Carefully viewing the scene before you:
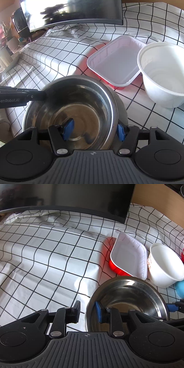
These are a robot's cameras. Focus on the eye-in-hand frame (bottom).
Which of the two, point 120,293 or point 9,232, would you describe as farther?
point 9,232

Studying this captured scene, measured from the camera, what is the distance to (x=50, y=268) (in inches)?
10.13

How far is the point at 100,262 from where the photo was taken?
0.854 ft

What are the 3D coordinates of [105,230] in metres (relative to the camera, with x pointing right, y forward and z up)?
(0.053, 0.388, 0.180)

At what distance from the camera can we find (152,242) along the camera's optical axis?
0.37 meters

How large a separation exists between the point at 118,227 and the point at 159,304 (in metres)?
0.32

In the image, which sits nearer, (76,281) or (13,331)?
(13,331)

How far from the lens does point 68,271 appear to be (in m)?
0.25

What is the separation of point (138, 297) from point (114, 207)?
0.27 meters

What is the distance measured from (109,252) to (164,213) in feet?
1.10

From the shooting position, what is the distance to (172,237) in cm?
38.6

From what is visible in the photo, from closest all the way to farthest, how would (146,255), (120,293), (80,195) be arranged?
(120,293) → (80,195) → (146,255)

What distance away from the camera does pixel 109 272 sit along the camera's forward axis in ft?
0.92

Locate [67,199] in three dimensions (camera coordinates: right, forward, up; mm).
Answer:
(-80, 282, 259)

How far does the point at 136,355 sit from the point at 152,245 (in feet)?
1.05

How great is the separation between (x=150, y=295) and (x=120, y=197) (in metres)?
0.28

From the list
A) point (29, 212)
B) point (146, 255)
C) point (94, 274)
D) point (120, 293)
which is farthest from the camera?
point (29, 212)

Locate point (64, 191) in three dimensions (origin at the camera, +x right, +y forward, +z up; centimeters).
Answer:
(-8.6, 26.2, 28.1)

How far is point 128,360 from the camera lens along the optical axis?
37mm

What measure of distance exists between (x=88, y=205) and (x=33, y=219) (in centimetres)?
25.2

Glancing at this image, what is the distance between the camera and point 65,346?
47 mm

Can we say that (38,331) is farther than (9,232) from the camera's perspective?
No

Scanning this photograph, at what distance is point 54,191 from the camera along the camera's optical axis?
261 mm
